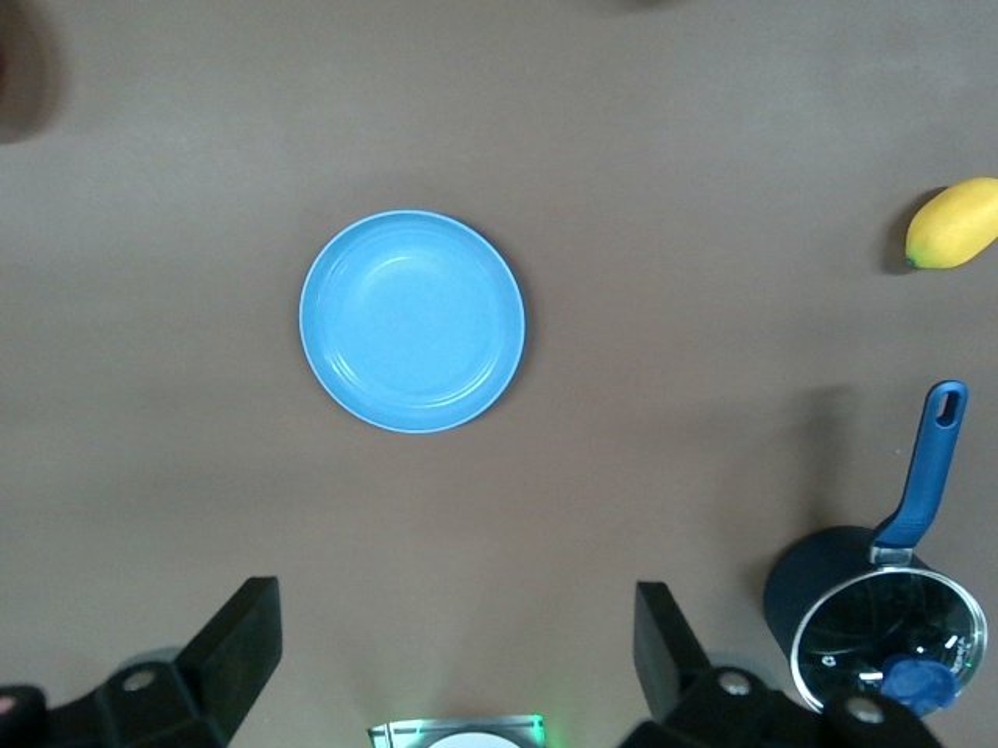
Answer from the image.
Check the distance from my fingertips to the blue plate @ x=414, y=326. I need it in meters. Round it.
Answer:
0.41 meters
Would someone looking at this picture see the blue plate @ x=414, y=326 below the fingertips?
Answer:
no
